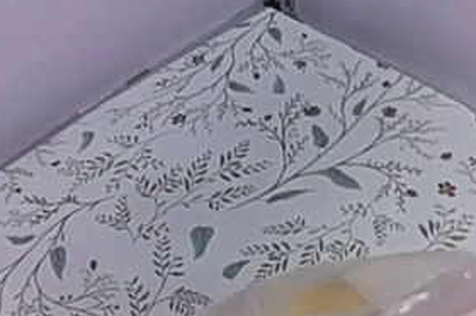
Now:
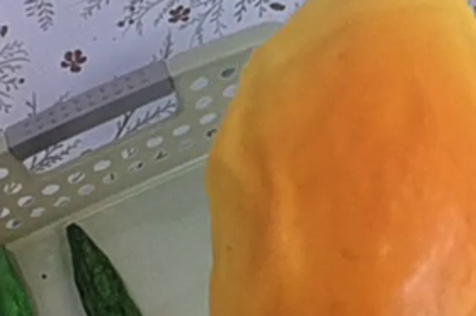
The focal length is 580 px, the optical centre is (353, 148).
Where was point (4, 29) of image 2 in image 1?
out of view
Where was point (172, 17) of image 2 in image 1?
out of view
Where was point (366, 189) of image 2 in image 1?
out of view
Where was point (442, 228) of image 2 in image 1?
out of view
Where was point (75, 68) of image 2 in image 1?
out of view
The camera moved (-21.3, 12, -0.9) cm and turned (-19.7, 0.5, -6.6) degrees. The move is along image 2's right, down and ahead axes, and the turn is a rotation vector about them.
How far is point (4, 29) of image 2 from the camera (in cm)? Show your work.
Match in image 1: out of view, so can't triangulate
Depth by eye ≈ 33.4 cm
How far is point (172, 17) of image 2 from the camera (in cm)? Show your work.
Match in image 1: out of view, so can't triangulate
Depth by eye ≈ 35.3 cm
